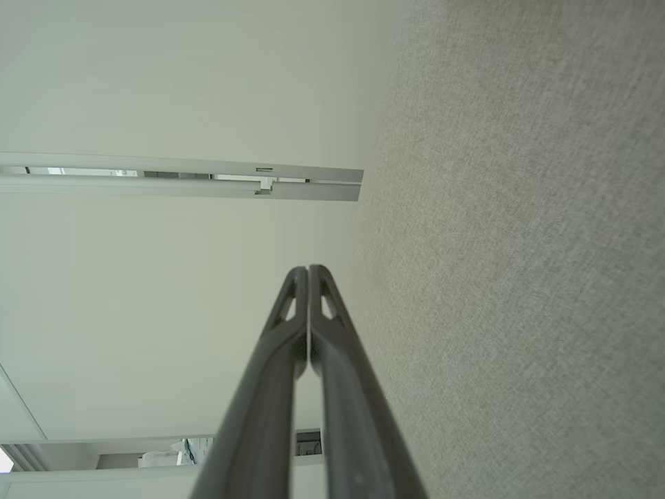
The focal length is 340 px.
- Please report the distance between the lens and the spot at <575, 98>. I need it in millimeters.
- about 153 millimeters
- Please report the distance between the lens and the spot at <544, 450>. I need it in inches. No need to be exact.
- about 7 inches
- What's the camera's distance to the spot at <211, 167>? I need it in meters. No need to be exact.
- about 0.71 meters
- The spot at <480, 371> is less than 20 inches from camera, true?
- yes
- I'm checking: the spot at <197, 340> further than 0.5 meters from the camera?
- yes
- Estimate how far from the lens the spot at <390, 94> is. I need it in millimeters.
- about 357 millimeters
